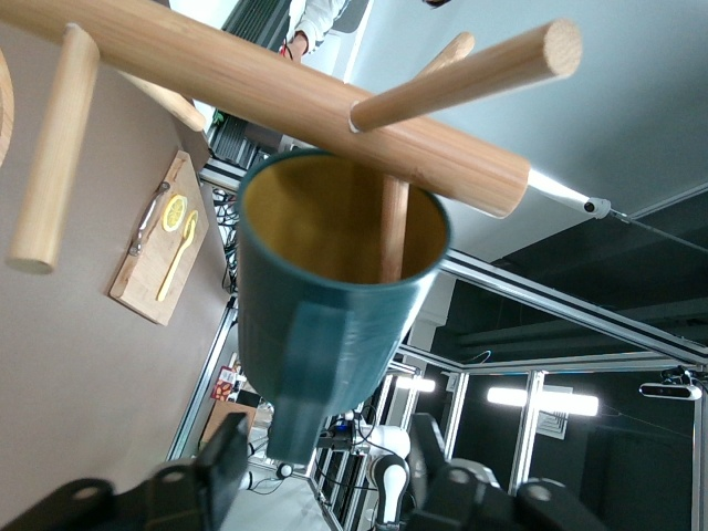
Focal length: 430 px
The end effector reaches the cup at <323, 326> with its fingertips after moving zero centimetres to the left, five centimetres up and two centimetres back.
